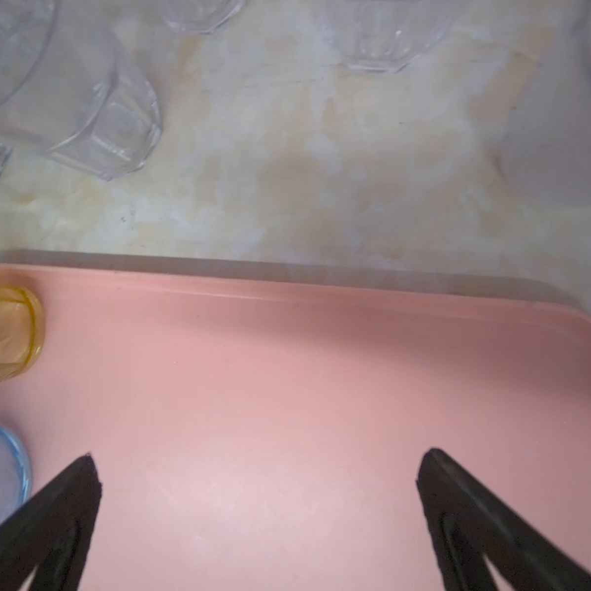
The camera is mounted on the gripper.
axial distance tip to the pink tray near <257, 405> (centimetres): 7.3
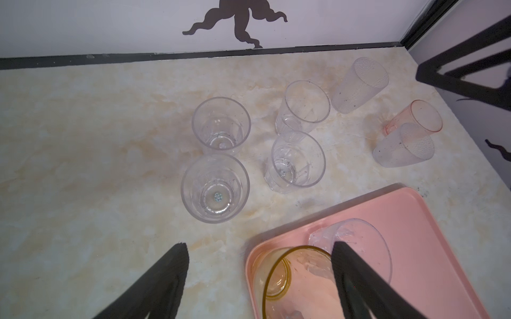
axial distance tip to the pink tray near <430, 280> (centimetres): 12.2
